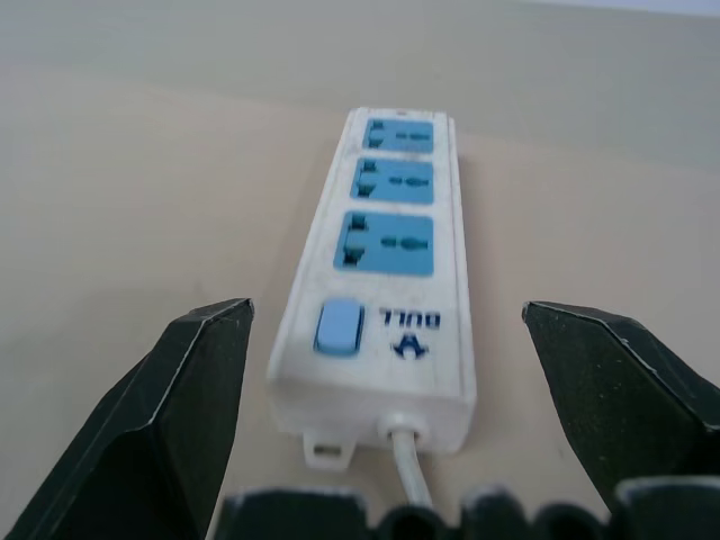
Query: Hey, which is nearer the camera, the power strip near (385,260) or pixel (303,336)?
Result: pixel (303,336)
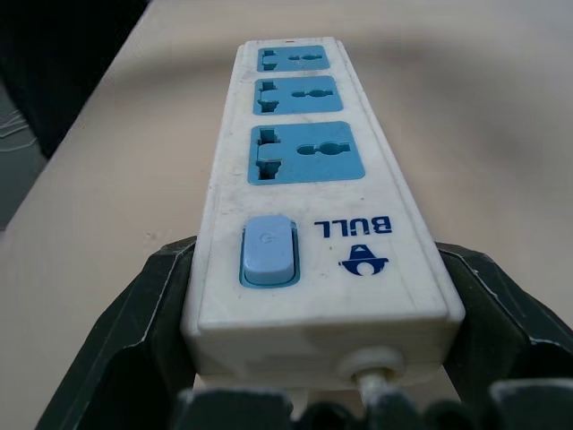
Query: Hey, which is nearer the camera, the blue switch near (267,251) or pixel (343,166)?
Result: the blue switch near (267,251)
